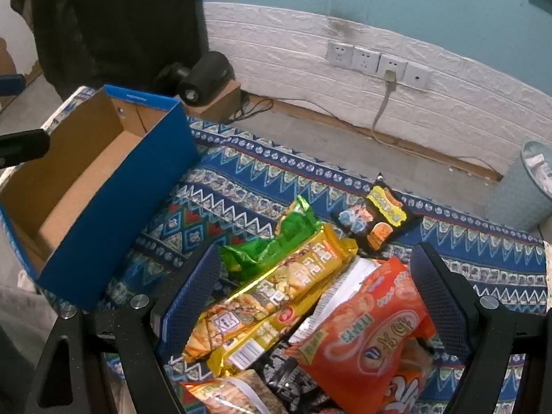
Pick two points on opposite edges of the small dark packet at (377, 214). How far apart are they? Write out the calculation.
Physical span ≈ 7.9 cm
Endpoints: (351, 237), (397, 199)
Span in the image = √((397 − 351)² + (237 − 199)²) = 60 px
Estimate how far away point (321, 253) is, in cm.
26.9
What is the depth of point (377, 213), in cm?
33.7
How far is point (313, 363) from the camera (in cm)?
20.0
